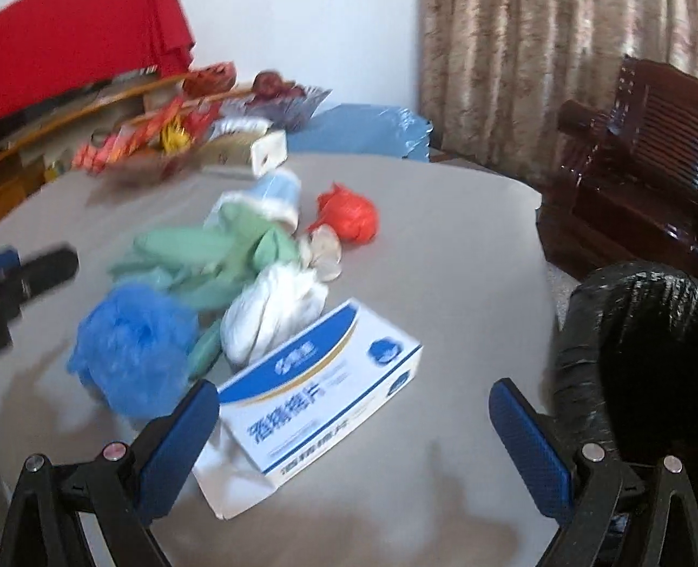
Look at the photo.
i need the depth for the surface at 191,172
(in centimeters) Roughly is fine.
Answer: Approx. 52 cm.
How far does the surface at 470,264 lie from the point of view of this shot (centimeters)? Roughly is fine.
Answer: Approx. 28 cm.
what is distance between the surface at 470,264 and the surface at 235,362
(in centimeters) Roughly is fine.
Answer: Approx. 21 cm.
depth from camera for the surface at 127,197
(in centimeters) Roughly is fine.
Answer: Approx. 46 cm.
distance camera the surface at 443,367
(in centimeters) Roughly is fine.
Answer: Approx. 20 cm.
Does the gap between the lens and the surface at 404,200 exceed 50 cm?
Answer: No.
